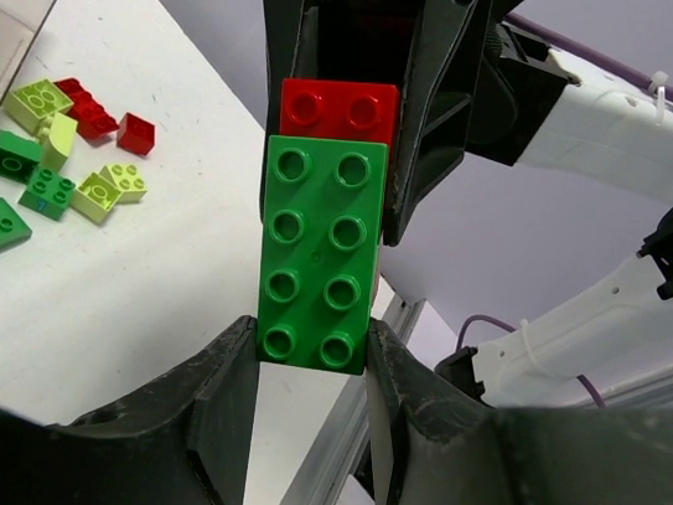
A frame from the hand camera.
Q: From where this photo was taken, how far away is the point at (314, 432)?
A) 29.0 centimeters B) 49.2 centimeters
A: B
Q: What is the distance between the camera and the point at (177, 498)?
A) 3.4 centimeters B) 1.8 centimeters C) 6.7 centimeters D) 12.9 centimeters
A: C
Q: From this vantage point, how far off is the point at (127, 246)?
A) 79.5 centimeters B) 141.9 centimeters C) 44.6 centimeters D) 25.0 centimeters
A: C
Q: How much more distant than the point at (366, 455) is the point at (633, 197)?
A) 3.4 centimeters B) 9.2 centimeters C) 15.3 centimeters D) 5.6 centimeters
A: C
